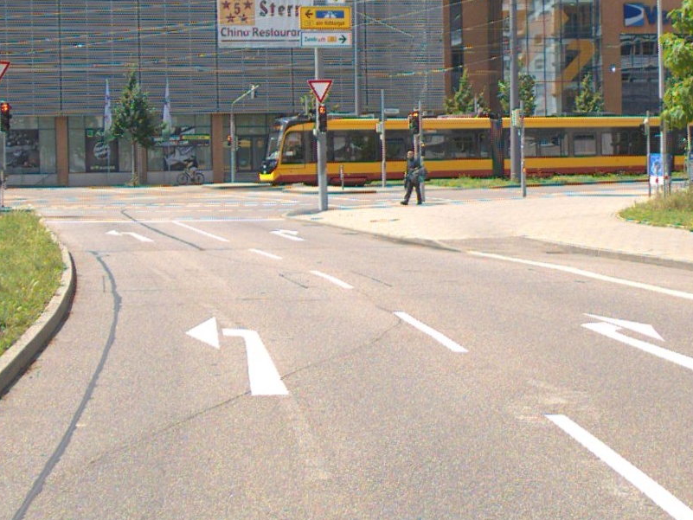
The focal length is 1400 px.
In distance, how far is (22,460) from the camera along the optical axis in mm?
7417

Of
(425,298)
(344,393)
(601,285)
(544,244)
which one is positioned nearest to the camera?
(344,393)

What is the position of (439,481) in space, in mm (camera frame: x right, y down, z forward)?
(452, 1026, 6897)

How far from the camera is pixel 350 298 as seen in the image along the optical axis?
16.5 metres

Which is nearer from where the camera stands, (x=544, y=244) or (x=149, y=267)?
(x=149, y=267)

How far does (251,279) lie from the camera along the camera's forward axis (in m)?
19.1

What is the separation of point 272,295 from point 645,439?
9387 millimetres

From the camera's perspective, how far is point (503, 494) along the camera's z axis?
264 inches

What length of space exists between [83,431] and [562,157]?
69694mm

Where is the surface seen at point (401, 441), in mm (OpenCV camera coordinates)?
(300, 950, 7754)

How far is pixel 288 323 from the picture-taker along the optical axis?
1379cm

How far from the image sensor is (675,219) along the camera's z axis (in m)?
29.4

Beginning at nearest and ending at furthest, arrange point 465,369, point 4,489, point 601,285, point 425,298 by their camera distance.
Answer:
point 4,489, point 465,369, point 425,298, point 601,285

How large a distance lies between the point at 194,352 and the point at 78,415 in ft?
9.39

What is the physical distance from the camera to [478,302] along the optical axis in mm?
15919

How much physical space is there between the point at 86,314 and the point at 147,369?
422cm

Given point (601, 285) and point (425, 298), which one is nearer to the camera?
point (425, 298)

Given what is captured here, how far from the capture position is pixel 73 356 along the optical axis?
37.5 ft

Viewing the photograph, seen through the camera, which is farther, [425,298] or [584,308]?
[425,298]

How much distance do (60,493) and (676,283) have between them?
12.7 m

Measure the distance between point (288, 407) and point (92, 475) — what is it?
2.13 m

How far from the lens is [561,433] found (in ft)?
26.4

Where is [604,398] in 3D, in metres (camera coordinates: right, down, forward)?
(1.73, 0.88, 9.38)
